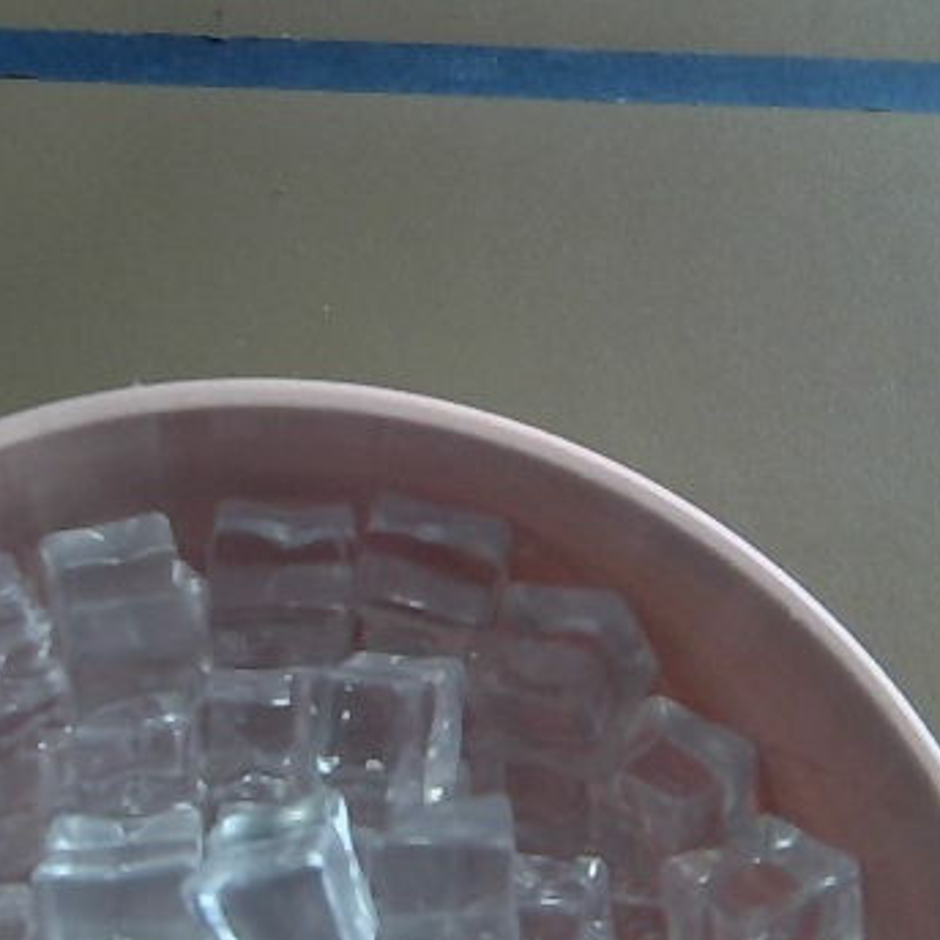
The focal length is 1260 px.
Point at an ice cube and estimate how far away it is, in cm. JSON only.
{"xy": [433, 561], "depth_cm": 20.2}
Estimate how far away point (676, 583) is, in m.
0.175
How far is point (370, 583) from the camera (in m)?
0.204
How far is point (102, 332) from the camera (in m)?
0.253
